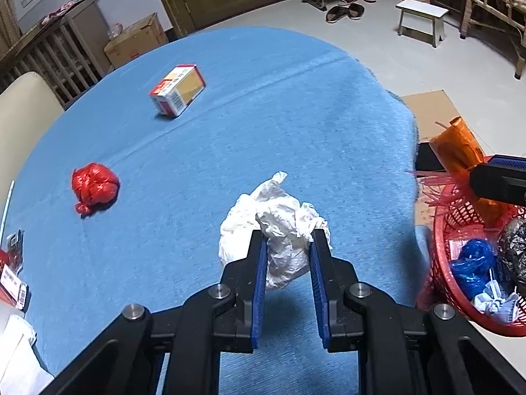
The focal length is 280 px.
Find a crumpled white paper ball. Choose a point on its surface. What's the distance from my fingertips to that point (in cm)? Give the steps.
Where the fingertips would meet: pixel (283, 239), depth ~ 13.1 cm
Crumpled white paper ball: pixel (274, 241), depth ~ 13.0 cm
Ahead = object depth - fingertip depth = 13.0 - 13.1 = -0.1 cm
Right of the fingertips ~ -0.5 cm
Down from the fingertips ~ 0.1 cm
Total distance = sqrt(ahead**2 + right**2 + down**2) = sqrt((-0.1)**2 + (-0.5)**2 + 0.1**2) = 0.5 cm
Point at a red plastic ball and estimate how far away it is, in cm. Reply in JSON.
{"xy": [95, 185], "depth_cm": 31.8}
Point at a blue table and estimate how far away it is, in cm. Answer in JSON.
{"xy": [240, 137], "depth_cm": 35.7}
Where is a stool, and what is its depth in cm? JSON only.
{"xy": [422, 7], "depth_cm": 135.0}
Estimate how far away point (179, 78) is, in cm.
41.2
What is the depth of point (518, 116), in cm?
98.4
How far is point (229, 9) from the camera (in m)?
2.35
